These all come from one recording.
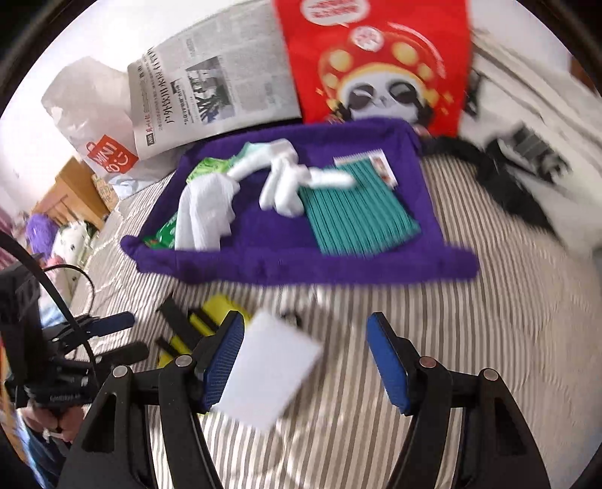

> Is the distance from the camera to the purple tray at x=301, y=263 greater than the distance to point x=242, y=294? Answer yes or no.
no
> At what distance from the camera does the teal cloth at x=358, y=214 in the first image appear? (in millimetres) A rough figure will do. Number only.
203
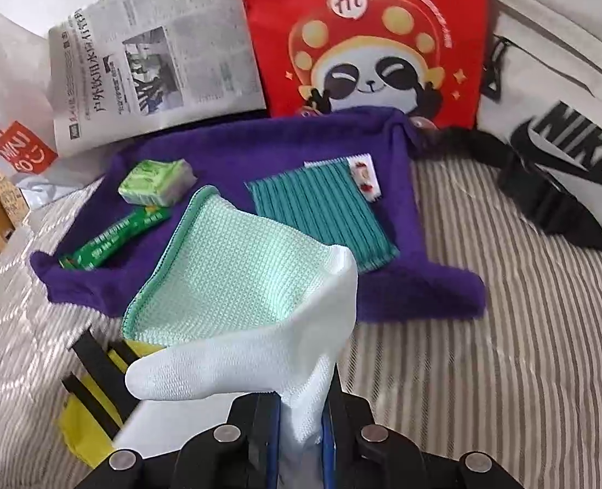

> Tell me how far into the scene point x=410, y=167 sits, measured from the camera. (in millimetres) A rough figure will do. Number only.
264
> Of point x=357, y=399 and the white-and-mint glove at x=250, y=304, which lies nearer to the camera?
point x=357, y=399
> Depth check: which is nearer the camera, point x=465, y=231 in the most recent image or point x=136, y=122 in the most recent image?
point x=465, y=231 in the most recent image
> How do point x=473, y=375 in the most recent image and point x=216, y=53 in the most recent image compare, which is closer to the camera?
point x=473, y=375 in the most recent image
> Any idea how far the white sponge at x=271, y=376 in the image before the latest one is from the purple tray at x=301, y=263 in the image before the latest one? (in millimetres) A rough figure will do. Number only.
88
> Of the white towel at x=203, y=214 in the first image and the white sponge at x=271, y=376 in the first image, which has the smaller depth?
white sponge
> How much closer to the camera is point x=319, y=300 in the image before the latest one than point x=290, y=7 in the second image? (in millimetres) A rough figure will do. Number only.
69
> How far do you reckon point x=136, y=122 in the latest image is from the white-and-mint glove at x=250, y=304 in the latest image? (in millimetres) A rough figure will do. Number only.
356
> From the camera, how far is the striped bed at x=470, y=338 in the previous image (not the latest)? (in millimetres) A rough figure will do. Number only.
148
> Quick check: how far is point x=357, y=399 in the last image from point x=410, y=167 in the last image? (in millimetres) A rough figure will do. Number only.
218
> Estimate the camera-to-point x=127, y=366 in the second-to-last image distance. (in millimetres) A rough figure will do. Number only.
63
